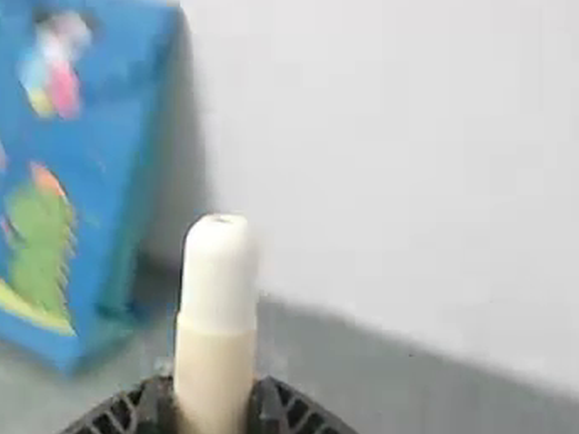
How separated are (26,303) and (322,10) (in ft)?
0.999

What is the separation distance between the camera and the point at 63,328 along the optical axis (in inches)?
21.45

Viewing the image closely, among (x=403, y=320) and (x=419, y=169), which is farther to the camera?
(x=403, y=320)

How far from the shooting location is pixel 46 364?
55.1cm

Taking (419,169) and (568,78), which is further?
(419,169)

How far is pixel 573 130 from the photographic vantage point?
0.429m

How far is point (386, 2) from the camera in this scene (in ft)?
1.496

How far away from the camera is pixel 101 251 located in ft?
1.758

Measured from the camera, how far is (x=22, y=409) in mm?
511

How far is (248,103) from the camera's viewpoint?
541 millimetres

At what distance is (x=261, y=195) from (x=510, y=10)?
0.746 feet

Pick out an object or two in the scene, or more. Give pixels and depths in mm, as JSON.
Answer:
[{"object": "white pen", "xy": [216, 308], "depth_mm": 117}]

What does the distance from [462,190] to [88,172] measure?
10.35 inches

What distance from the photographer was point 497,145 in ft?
1.498

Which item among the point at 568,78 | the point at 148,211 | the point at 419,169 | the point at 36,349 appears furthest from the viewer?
the point at 148,211

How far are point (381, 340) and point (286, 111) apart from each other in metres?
0.179

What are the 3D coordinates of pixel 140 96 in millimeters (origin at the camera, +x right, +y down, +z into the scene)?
(-104, -84, 531)

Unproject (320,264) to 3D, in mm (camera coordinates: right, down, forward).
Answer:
(23, 36, 570)
